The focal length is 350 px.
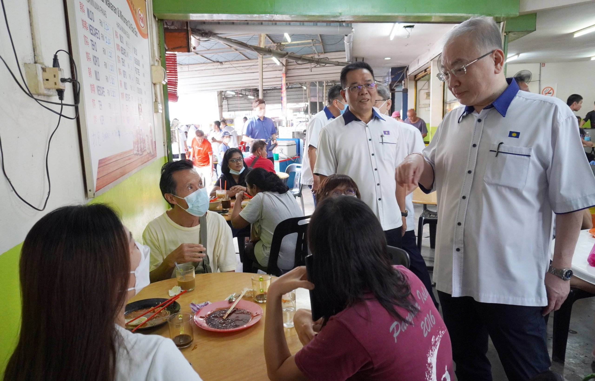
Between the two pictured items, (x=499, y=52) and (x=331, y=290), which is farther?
(x=499, y=52)

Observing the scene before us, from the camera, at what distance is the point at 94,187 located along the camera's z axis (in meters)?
1.85

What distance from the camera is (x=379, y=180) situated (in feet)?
8.09

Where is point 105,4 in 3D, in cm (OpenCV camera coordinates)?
(-117, -114, 214)

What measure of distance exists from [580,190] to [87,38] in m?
2.33

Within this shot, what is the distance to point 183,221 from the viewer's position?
2.16m

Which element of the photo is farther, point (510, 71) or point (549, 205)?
point (510, 71)

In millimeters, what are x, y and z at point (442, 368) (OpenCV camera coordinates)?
(438, 537, 1056)

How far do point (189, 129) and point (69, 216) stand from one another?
12408 millimetres

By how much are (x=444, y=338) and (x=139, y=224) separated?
2512 mm

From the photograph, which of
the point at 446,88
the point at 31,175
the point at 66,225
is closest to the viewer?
the point at 66,225

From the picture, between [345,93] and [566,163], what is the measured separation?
157 centimetres

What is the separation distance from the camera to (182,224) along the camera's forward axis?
2.16 m

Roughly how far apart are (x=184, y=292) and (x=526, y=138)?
162cm

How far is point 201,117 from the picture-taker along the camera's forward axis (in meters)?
16.8

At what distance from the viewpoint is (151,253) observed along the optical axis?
205 centimetres

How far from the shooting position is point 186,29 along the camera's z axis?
14.2ft

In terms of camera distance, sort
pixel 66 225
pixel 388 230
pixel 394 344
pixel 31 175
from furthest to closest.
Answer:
pixel 388 230 → pixel 31 175 → pixel 394 344 → pixel 66 225

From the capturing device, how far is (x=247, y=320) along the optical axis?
1396 mm

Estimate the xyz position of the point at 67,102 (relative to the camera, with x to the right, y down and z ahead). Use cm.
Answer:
(-106, -41, 161)

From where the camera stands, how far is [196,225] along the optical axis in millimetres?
2188

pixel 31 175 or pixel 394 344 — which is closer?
pixel 394 344

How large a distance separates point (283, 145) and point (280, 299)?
26.7 ft
